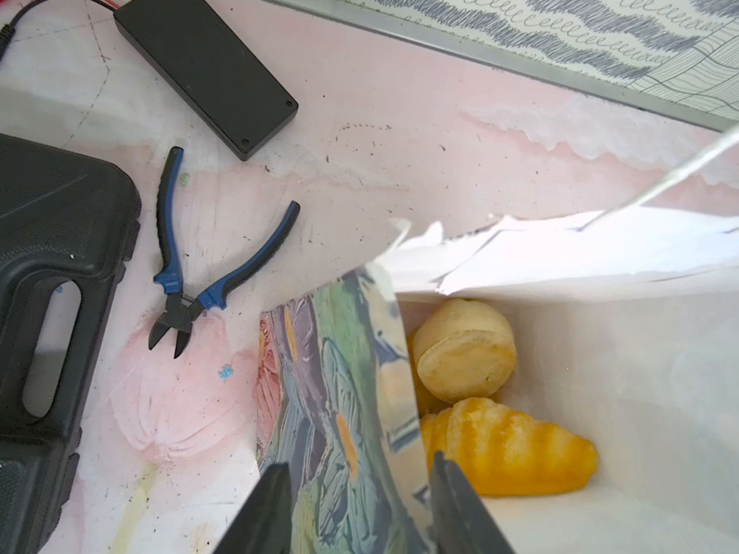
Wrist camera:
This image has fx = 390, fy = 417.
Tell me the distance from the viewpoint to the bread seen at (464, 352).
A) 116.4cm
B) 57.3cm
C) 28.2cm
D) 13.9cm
C
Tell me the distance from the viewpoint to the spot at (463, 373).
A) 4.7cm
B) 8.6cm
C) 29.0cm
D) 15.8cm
C
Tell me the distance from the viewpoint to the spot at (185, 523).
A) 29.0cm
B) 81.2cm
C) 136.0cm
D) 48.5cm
A
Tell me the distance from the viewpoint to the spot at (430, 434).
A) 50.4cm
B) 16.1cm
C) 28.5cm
C
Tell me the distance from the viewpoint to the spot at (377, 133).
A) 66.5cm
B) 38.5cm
B
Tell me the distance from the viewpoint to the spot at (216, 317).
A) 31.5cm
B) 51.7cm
A
